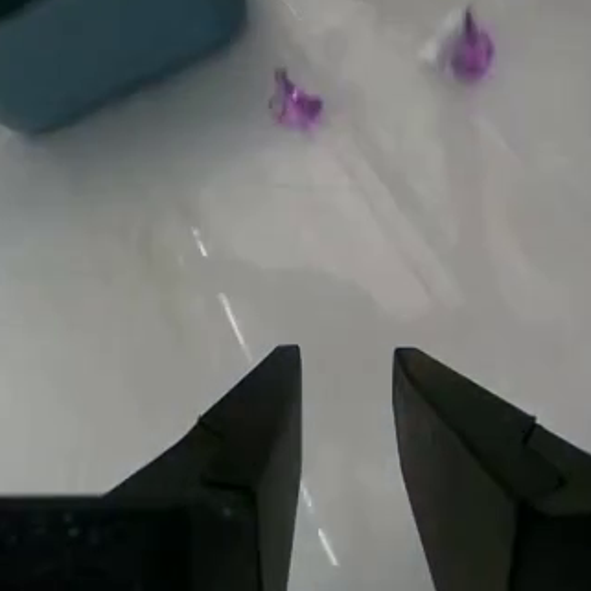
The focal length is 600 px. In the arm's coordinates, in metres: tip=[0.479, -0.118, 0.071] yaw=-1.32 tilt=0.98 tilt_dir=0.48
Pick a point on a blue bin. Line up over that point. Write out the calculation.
Blue bin: at (74, 23)
Going straight down, the gripper lands at: (413, 471)
Offset right in the image ≈ -0.110 m
Offset up in the image ≈ 0.175 m
Image right, in the arm's axes = (cos(yaw), sin(yaw)) = (cos(-1.32), sin(-1.32)) = (0.248, -0.969)
Image up, in the arm's axes = (-sin(yaw), cos(yaw)) = (0.969, 0.248)
Move = offset right × image right + offset up × image up = -0.110 × (0.248, -0.969) + 0.175 × (0.969, 0.248) = (0.142, 0.150) m
New position = tip + move = (0.479, -0.118) + (0.142, 0.150) = (0.621, 0.032) m
Distance to move = √(0.142² + 0.150²) = 0.207 m
Lined up to begin with (within 0.02 m)? 0.207 ≥ 0.02, so no
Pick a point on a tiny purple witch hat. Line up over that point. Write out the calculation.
Tiny purple witch hat: at (295, 107)
Going straight down, the gripper lands at: (413, 471)
Offset right in the image ≈ -0.031 m
Offset up in the image ≈ 0.147 m
Image right, in the arm's axes = (cos(yaw), sin(yaw)) = (cos(-1.32), sin(-1.32)) = (0.248, -0.969)
Image up, in the arm's axes = (-sin(yaw), cos(yaw)) = (0.969, 0.248)
Move = offset right × image right + offset up × image up = -0.031 × (0.248, -0.969) + 0.147 × (0.969, 0.248) = (0.135, 0.066) m
New position = tip + move = (0.479, -0.118) + (0.135, 0.066) = (0.614, -0.052) m
Distance to move = √(0.135² + 0.066²) = 0.150 m
Lined up to begin with (within 0.02 m)? 0.150 ≥ 0.02, so no
